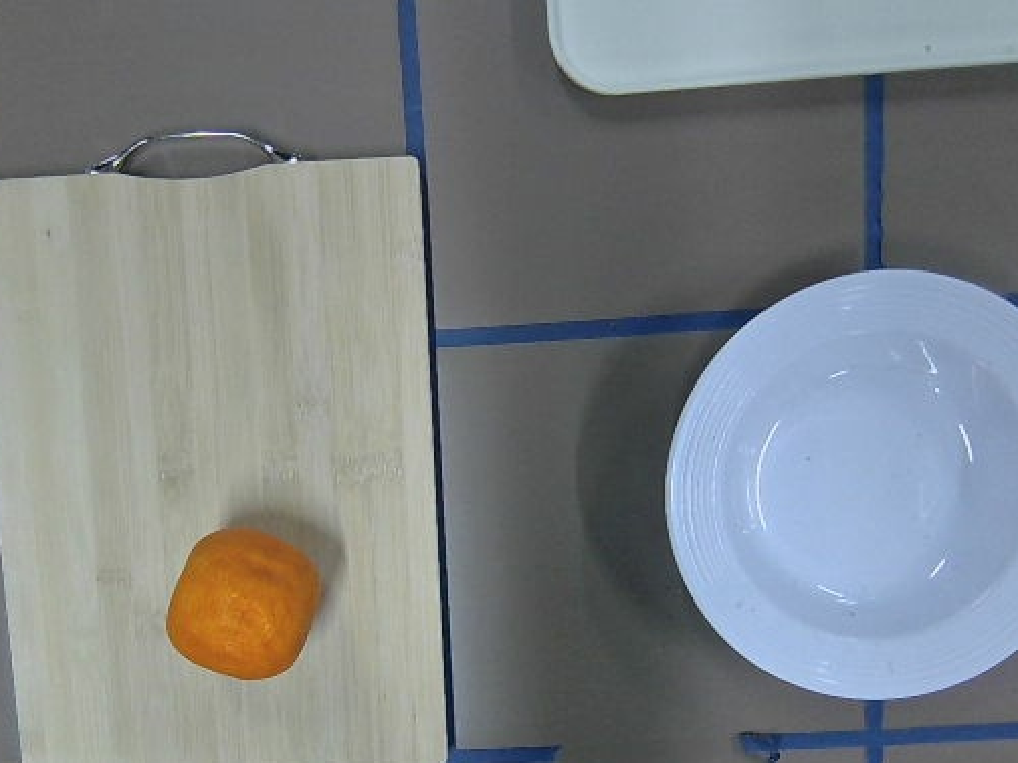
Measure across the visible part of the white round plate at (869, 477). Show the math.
Real size ≈ 22.0 cm
Edges: (866, 273), (866, 697)
Size in the image = 697 - 273 = 424 px
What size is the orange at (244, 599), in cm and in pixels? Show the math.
Real size ≈ 7.0 cm
Edges: (219, 670), (268, 535)
Size in the image = √((268 - 219)² + (670 - 535)²) = 144 px
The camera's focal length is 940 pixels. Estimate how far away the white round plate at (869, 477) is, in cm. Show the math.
Distance from the camera = focal length · real size / size in the image = 940 · 22.0 / 424 = 48.8 cm
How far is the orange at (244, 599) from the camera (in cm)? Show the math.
Distance from the camera = focal length · real size / size in the image = 940 · 7.0 / 144 = 45.7 cm
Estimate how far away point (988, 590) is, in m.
0.495
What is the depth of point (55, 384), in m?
0.507
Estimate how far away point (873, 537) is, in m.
0.509
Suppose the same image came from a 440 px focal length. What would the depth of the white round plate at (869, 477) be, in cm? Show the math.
Distance from the camera = focal length · real size / size in the image = 440 · 22.0 / 424 = 22.8 cm
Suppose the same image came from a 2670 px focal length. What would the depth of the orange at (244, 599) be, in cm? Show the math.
Distance from the camera = focal length · real size / size in the image = 2670 · 7.0 / 144 = 129.8 cm
